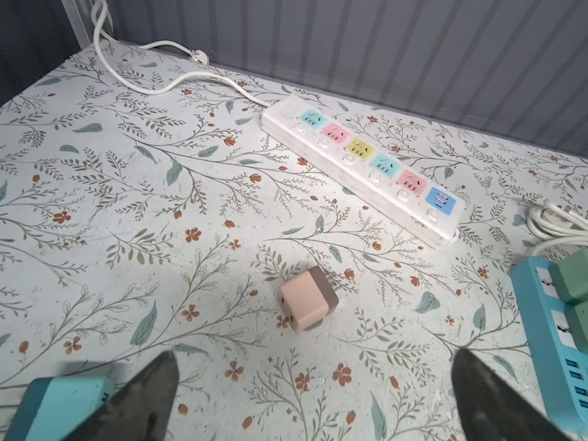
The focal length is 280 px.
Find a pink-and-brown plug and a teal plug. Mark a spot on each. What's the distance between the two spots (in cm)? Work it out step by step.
Pink-and-brown plug: at (308, 298), depth ~ 25.5 cm
Teal plug: at (57, 410), depth ~ 17.8 cm
Gap in the image plane ~ 16.4 cm
Depth gap = 25.5 - 17.8 = 7.7 cm
Total distance = sqrt(gap in the image plane**2 + depth gap**2) = sqrt(16.4**2 + 7.7**2) = 18.1 cm
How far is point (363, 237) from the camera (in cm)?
34.3
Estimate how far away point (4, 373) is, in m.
0.205
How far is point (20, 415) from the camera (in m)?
0.174
